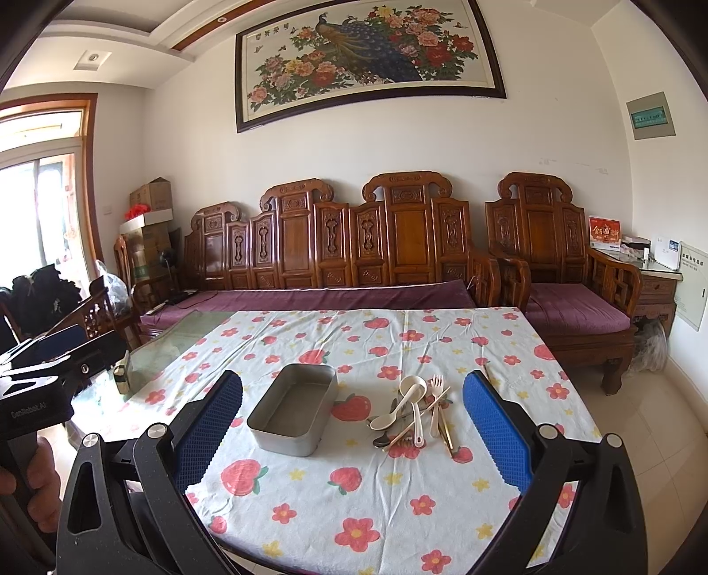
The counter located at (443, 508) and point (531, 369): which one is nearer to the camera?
The counter located at (443, 508), I think.

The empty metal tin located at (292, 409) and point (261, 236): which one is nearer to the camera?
The empty metal tin located at (292, 409), I think.

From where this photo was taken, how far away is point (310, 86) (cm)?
135.3 cm or so.

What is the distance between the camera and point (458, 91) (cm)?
I'd say 117.7 cm.

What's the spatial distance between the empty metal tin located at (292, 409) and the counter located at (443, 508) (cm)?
Approximately 34.6 cm.

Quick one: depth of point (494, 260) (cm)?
Point (494, 260) sits about 91.3 cm away.

